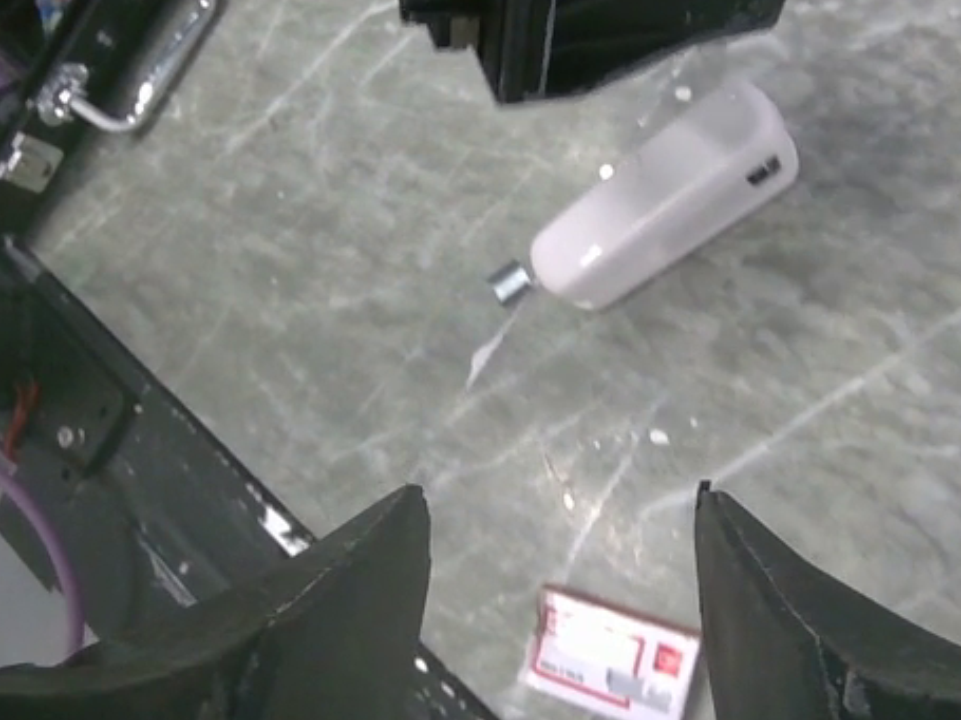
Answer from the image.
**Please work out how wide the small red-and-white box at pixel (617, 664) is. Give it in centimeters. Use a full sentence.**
Edge to edge, the small red-and-white box at pixel (617, 664) spans 4.1 cm.

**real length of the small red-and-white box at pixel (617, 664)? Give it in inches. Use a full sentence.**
Based on the photo, the length of the small red-and-white box at pixel (617, 664) is estimated at 2.6 in.

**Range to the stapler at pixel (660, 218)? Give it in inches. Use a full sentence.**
The camera sees the stapler at pixel (660, 218) at a depth of 11.6 in.

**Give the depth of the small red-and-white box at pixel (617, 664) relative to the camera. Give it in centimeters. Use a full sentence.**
In this image, the depth of the small red-and-white box at pixel (617, 664) is roughly 31.4 cm.

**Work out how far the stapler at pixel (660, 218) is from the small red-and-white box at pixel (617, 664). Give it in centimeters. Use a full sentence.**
As the crow flies, the stapler at pixel (660, 218) to the small red-and-white box at pixel (617, 664) is 16.6 cm.

